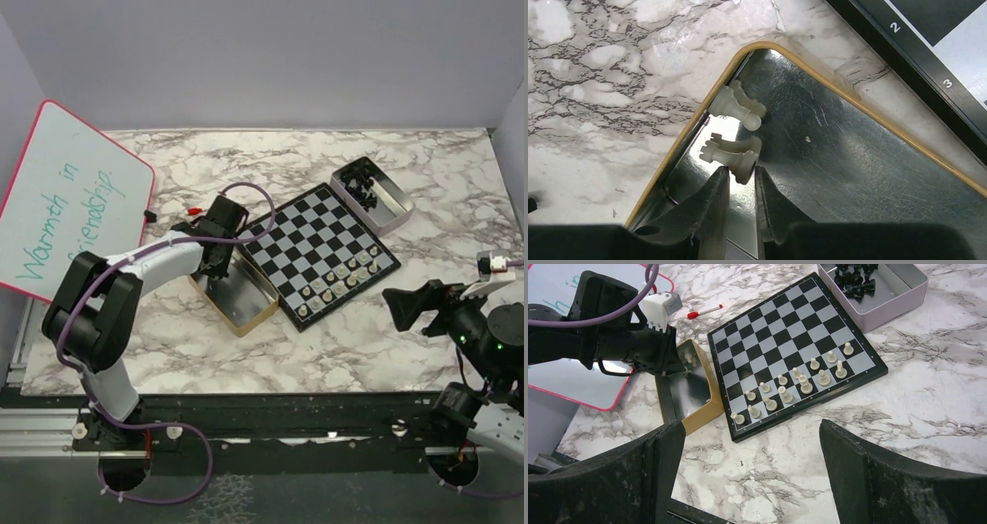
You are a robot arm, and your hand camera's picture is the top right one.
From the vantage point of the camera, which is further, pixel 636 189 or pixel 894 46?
pixel 636 189

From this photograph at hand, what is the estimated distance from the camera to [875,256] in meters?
0.032

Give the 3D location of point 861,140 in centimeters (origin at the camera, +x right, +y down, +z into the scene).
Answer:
(5.1, 0.5, 14.8)

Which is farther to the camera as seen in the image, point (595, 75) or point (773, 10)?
point (595, 75)

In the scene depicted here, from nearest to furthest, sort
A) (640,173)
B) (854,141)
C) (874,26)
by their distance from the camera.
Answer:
(874,26), (854,141), (640,173)

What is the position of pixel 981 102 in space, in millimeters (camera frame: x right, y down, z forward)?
(90, -11, 121)

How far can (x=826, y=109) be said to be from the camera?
0.145 metres

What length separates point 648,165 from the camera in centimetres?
17.5

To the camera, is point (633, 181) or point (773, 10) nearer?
point (773, 10)

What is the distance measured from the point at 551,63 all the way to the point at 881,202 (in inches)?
7.54

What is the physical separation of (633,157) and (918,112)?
153 mm

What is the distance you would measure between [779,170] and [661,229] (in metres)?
0.095

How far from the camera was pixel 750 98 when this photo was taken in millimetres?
148

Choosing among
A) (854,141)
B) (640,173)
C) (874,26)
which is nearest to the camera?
(874,26)

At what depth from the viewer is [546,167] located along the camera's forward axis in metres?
0.187

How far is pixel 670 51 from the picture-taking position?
0.149 meters

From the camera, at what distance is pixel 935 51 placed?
0.117m

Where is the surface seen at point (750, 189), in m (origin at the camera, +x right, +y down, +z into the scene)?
(-0.004, 0.033, 0.167)

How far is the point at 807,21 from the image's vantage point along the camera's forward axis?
0.443 ft

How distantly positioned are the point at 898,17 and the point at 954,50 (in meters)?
0.025

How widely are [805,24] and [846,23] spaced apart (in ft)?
0.059

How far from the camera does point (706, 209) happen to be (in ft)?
0.293

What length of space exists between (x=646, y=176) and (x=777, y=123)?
86 mm
